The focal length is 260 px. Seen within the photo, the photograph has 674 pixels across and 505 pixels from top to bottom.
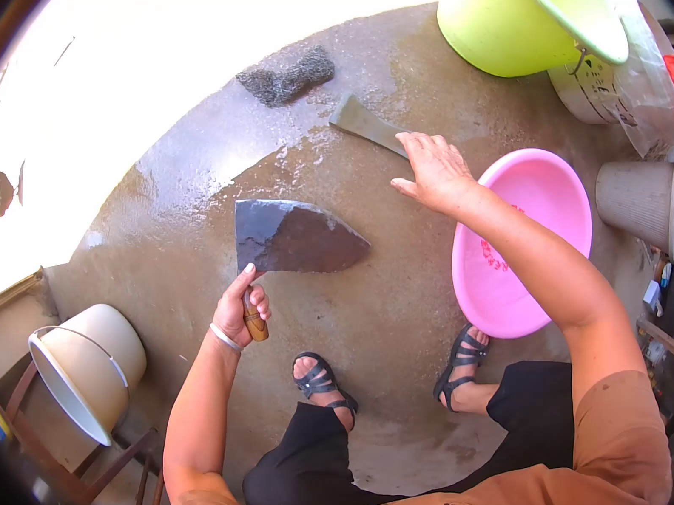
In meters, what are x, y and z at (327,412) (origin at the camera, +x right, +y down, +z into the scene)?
(-0.022, 0.283, 0.401)

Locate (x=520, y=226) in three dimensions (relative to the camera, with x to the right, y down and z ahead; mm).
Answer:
(198, -29, 231)

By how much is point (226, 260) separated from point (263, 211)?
0.167m

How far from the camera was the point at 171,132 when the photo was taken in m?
0.427

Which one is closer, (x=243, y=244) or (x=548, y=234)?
(x=548, y=234)

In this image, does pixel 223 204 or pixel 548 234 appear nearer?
pixel 548 234

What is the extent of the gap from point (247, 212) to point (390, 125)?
28.7 centimetres

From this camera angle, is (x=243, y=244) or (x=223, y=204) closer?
(x=243, y=244)

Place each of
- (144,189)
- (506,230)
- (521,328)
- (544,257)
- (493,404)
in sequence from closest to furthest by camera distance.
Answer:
(544,257)
(506,230)
(493,404)
(521,328)
(144,189)

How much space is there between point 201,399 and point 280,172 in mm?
394

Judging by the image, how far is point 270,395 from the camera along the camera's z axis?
0.600m

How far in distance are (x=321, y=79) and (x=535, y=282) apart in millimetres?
462

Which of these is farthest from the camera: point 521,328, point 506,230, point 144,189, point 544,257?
point 144,189

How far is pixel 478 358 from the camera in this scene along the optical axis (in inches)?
20.54

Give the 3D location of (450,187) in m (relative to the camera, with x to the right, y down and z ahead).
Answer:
(0.134, -0.078, 0.284)

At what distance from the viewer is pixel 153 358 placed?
56.4 cm

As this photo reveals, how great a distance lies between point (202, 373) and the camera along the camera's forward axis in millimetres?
292

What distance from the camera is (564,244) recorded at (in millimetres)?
201

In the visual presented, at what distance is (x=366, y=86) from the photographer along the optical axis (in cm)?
41.5

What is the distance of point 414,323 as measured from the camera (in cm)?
54.3

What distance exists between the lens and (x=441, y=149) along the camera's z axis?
0.314 metres

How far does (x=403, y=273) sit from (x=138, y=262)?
622mm

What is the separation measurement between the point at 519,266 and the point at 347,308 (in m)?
0.364
